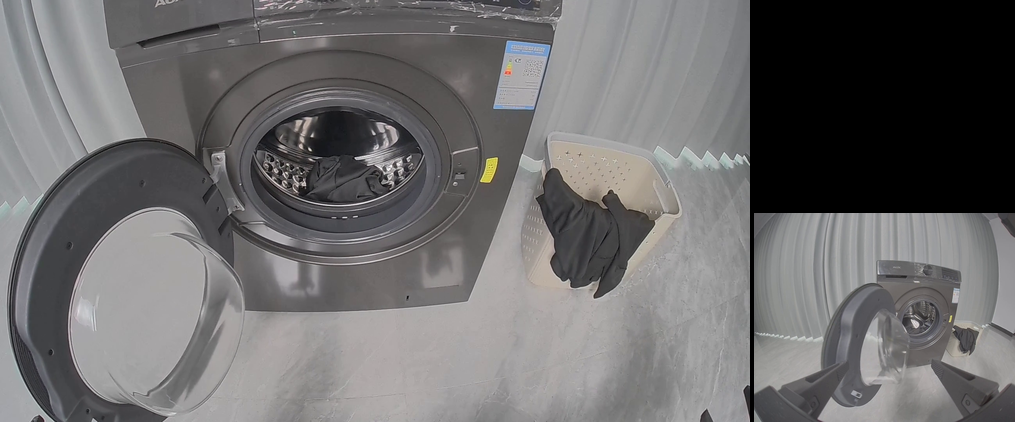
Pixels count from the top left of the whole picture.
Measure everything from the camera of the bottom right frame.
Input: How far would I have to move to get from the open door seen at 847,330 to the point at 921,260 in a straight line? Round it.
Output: ~113 cm
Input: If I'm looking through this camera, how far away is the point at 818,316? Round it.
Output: ~100 cm
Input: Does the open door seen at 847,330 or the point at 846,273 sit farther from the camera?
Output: the point at 846,273
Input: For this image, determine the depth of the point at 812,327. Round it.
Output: ~106 cm
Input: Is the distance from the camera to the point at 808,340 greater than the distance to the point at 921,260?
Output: yes
